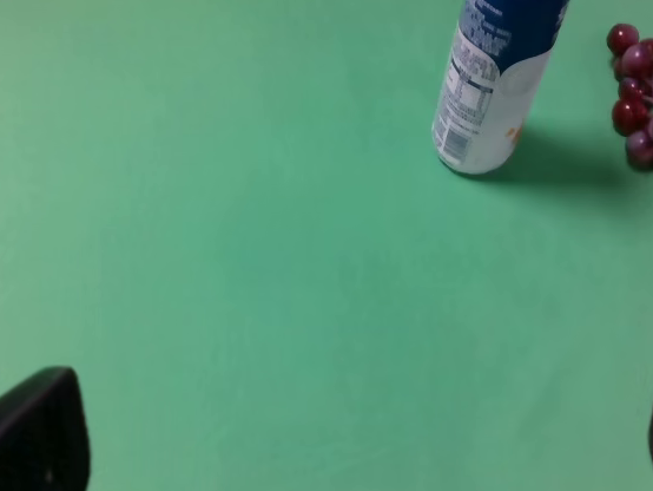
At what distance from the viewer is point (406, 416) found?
372mm

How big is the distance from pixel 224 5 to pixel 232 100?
0.271 feet

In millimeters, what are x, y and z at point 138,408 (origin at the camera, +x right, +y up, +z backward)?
(-96, -83, -371)

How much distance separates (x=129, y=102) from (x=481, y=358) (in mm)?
267

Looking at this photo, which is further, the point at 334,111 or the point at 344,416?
the point at 334,111

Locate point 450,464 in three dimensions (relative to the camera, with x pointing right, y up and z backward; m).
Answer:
(0.062, -0.109, -0.362)

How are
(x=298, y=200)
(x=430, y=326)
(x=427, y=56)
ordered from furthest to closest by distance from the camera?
(x=427, y=56) > (x=298, y=200) > (x=430, y=326)

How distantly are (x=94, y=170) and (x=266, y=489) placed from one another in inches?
8.35

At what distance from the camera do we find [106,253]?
0.409m

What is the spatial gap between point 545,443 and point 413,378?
0.238 feet

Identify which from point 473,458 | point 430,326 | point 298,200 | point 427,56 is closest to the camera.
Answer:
point 473,458

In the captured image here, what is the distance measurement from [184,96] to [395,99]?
0.136 m

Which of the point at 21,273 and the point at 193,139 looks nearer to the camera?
the point at 21,273

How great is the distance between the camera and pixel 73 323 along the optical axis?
0.390m

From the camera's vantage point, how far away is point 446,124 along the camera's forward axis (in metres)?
0.408

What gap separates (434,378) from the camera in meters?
0.381

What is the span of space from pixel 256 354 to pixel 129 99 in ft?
0.621

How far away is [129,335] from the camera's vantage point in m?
0.387

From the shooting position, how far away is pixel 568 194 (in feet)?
1.417

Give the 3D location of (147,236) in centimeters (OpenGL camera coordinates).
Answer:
(-10.3, 0.5, -41.4)

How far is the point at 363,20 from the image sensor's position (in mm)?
491

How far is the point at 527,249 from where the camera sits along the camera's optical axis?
41.5cm

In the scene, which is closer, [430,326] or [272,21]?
[430,326]
